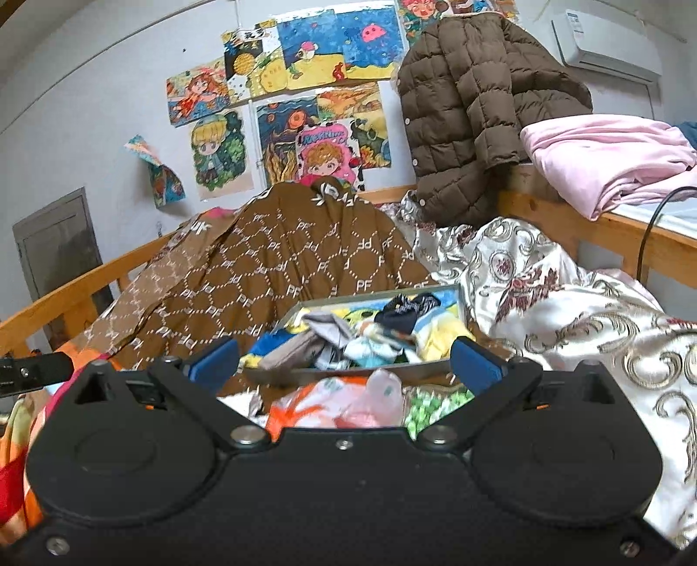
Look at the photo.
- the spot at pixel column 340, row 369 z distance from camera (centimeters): 52
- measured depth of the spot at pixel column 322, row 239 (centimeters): 96
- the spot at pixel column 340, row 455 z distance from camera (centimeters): 5
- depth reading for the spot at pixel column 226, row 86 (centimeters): 125
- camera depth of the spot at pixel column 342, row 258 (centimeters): 89
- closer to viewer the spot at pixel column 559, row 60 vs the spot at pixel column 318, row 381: spot at pixel column 318, row 381
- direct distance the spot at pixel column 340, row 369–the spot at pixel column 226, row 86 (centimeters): 140
